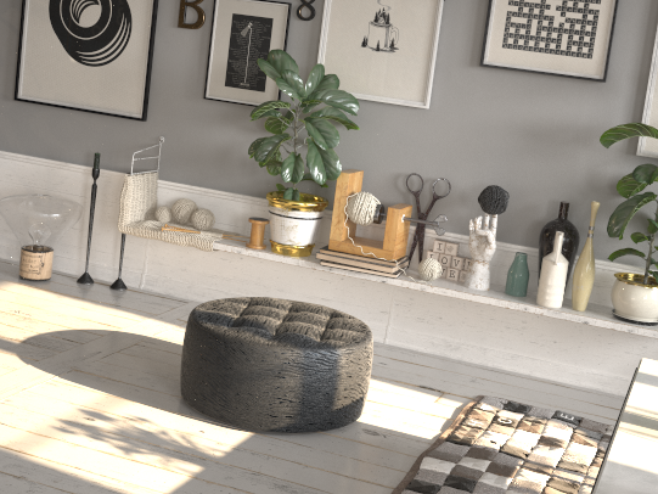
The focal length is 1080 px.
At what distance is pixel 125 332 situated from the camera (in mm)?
4935

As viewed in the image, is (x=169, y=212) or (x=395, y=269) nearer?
(x=395, y=269)

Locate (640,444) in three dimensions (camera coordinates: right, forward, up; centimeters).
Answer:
(80, 277, -50)

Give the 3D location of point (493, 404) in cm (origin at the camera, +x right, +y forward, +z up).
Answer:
(68, 449, -65)

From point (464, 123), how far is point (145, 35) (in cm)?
174

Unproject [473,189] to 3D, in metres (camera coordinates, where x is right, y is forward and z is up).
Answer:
(0.68, 5.05, 0.27)

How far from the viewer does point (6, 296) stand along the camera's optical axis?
17.4 feet

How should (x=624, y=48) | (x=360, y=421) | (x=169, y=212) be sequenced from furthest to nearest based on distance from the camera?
(x=169, y=212) > (x=624, y=48) > (x=360, y=421)

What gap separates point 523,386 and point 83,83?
277 centimetres

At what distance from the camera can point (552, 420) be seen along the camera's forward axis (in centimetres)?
437

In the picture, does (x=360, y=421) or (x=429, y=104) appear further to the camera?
(x=429, y=104)

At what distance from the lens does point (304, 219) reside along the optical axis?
16.6 ft

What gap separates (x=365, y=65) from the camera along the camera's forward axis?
5.13 meters

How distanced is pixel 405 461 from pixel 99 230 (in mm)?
2626

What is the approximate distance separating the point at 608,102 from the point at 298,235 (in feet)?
5.08

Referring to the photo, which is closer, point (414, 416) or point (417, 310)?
point (414, 416)

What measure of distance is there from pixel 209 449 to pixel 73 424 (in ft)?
1.62

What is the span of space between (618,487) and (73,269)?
158 inches

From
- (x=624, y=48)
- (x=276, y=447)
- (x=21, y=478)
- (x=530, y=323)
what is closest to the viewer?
(x=21, y=478)

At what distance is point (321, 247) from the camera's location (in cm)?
536

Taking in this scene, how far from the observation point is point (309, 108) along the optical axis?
494 cm

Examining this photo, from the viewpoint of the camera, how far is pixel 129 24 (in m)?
5.55

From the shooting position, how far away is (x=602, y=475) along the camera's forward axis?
8.30 feet
